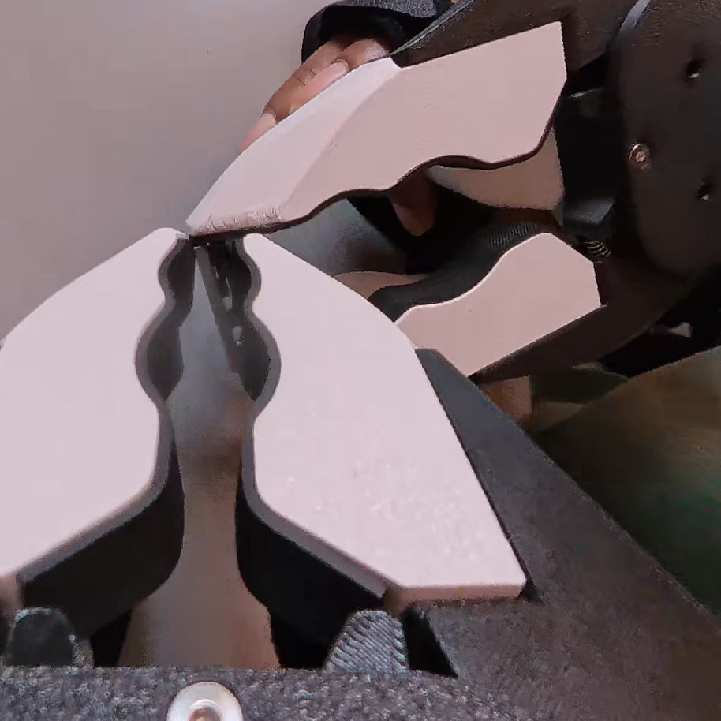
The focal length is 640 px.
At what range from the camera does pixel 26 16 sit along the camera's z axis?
0.165 m

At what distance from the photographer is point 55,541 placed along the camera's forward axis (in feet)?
0.207

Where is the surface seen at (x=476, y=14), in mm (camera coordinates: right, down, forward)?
(22, -74, 135)

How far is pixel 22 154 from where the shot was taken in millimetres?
153

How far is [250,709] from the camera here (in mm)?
53

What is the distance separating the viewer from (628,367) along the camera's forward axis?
39.0 cm

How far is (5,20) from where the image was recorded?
0.158 m

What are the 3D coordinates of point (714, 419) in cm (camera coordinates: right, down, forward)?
(11.9, 1.7, 26.7)

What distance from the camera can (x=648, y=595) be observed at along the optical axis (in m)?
0.074

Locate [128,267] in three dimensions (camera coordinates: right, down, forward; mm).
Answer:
(-42, -17, 104)

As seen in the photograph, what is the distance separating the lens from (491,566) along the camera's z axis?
0.239 feet

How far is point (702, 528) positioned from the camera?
0.248 metres
